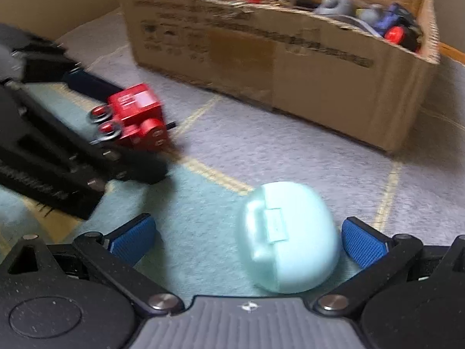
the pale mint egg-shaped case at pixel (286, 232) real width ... 5 cm
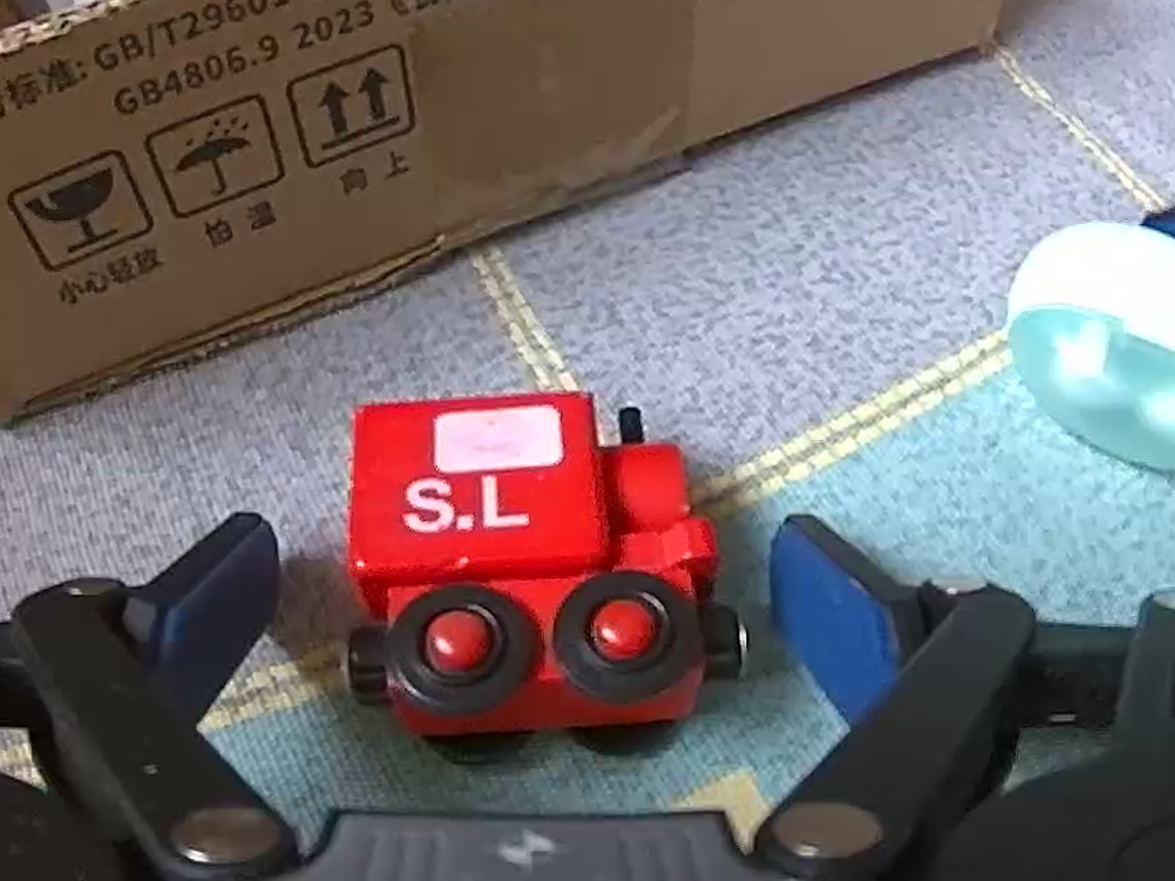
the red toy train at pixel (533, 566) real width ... 5 cm
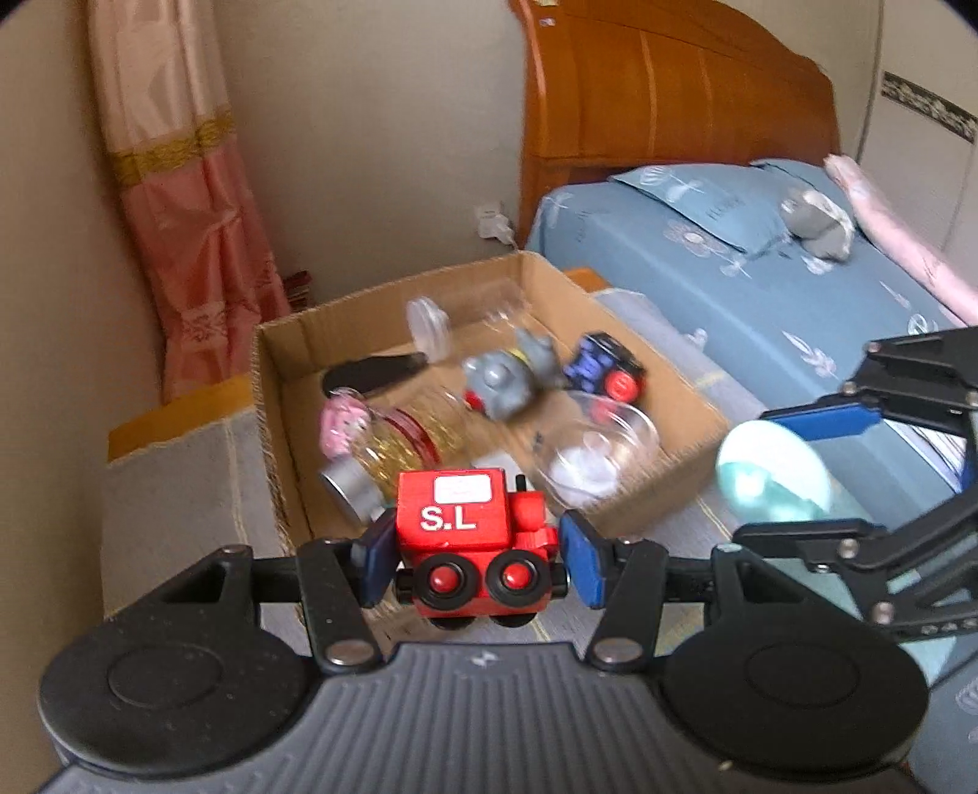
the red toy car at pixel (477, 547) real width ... 5 cm
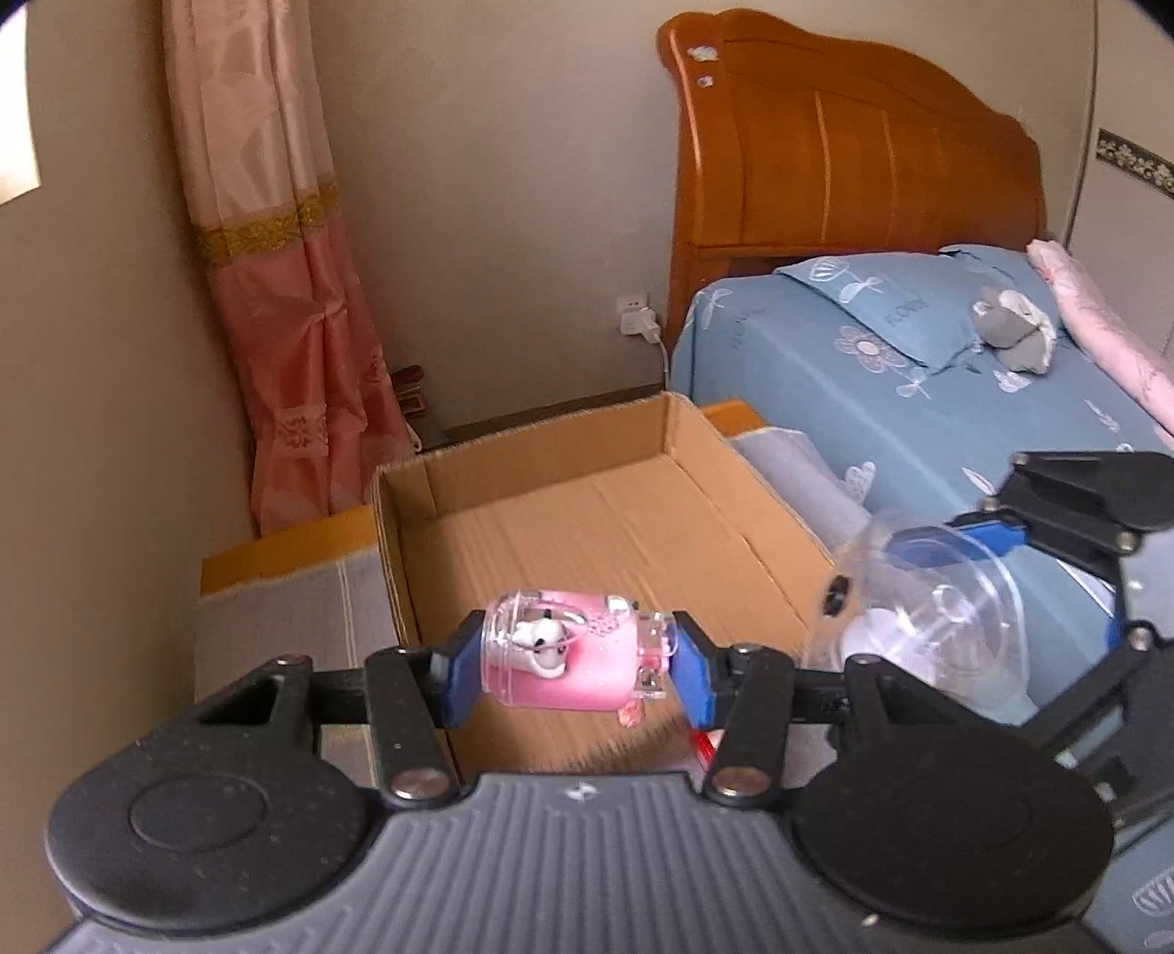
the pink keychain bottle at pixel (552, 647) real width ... 3 cm
